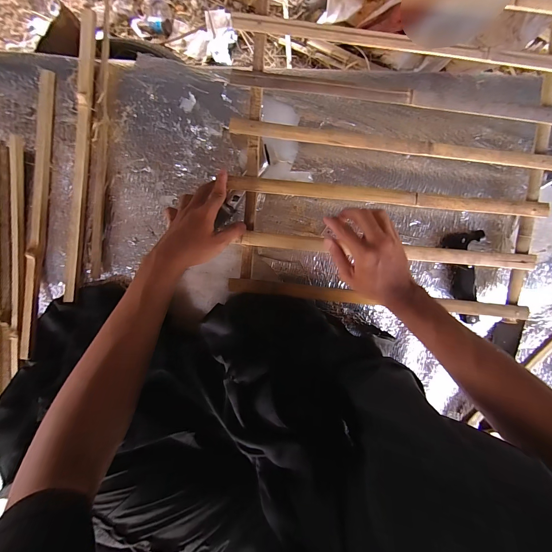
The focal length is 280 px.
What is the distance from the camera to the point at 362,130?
463mm

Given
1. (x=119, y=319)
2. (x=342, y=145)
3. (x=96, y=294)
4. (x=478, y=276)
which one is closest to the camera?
(x=119, y=319)

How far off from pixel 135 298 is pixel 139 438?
22.2cm

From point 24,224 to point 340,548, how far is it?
68.9 cm

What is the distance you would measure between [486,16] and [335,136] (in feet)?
2.42

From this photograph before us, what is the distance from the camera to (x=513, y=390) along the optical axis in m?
0.29

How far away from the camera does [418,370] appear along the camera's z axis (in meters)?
0.53

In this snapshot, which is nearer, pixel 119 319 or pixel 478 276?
pixel 119 319

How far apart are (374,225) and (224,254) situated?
25.7 centimetres

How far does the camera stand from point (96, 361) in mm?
329

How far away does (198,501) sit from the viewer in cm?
44.7

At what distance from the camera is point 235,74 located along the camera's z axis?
435 millimetres

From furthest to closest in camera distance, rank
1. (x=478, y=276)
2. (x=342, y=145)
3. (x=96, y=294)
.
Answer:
1. (x=96, y=294)
2. (x=478, y=276)
3. (x=342, y=145)

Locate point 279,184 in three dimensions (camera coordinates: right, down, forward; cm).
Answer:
(0.8, -15.2, 45.3)

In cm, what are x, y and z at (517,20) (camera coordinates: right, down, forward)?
(66.2, -70.2, 69.1)

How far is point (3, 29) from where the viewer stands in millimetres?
1282

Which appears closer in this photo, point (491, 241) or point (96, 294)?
point (491, 241)

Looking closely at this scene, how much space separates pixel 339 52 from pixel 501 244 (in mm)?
925

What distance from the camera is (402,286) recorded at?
0.37m

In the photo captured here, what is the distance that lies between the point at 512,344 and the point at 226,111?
67.0 centimetres

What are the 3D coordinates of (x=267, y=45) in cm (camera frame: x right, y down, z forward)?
(-3.2, -92.0, 107.5)

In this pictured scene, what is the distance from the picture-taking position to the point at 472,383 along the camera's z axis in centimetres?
32.3

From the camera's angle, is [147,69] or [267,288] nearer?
[267,288]
